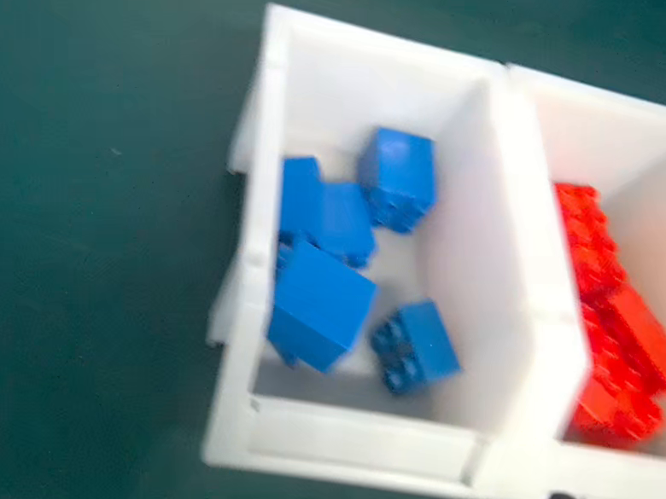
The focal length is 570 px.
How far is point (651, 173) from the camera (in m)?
0.311
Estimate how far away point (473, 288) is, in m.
0.249
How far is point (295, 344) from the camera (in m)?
0.238
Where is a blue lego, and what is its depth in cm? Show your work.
Pixel: (325, 304)
Edges: (303, 363), (332, 256)
Apparent span = √((332 − 303)² + (363 − 256)²) = 111 px
Real span ≈ 4.5 cm
Distance = focal length × real span ÷ apparent span = 570 × 4.5 ÷ 111 = 23.1 cm
